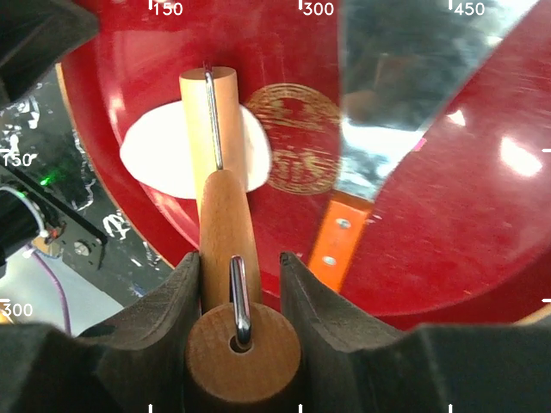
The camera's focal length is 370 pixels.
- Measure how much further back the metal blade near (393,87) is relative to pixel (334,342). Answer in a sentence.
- The metal blade near (393,87) sits 11.5 cm further back.
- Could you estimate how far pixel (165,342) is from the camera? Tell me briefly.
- 7.4 cm from the camera.
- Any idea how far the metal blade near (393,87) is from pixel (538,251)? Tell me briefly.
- approx 11.1 cm
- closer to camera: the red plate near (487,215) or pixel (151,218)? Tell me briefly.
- The red plate near (487,215).
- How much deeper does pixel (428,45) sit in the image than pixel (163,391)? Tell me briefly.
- Close to 9.1 cm.
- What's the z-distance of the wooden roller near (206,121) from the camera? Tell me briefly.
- 19.4 cm.
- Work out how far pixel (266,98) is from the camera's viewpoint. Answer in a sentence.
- I'd estimate 21.0 cm.
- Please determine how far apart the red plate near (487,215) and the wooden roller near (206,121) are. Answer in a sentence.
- It comes to 15.3 cm.
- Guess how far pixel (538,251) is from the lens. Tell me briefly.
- Looks like 19.5 cm.
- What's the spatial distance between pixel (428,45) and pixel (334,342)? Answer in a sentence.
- It's about 14.7 cm.
